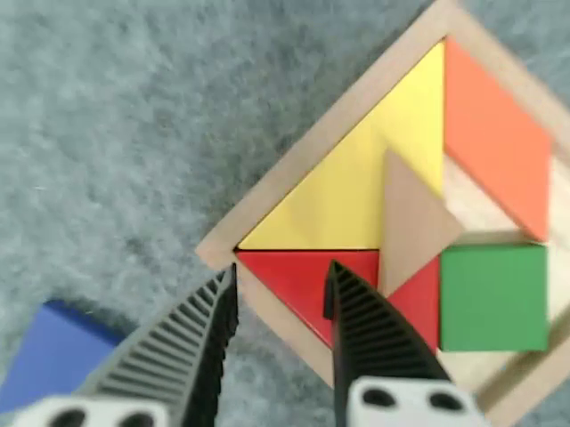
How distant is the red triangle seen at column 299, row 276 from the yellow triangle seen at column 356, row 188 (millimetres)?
about 39 mm
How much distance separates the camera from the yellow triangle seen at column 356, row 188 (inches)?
about 5.8 in
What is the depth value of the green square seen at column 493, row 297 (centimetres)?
about 14.9 cm
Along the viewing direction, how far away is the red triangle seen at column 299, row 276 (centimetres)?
about 15.3 cm
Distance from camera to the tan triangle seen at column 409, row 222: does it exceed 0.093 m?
yep
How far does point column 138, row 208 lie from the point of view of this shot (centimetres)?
about 15.7 cm
